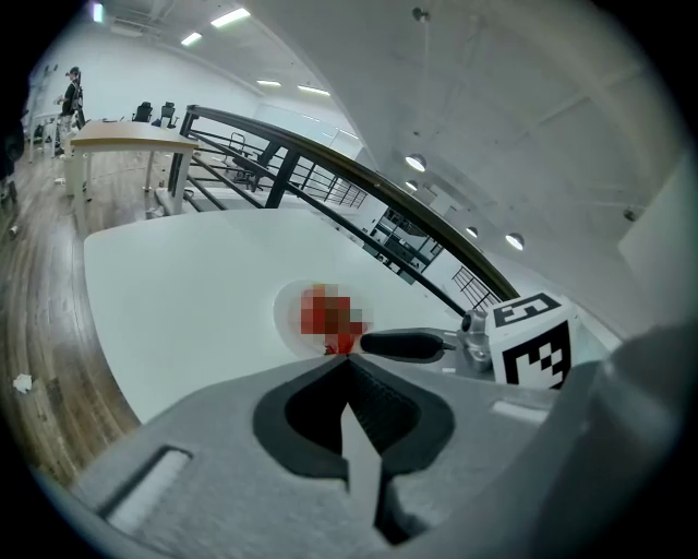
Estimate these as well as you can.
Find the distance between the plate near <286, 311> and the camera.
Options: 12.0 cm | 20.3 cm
20.3 cm
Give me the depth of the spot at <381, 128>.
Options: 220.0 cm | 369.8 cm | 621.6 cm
369.8 cm
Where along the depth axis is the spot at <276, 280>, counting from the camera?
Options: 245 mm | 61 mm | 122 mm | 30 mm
245 mm
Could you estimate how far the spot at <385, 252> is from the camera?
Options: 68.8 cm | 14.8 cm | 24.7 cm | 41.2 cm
68.8 cm
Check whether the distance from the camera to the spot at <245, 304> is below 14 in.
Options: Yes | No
Yes
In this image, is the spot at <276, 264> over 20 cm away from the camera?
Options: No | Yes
Yes
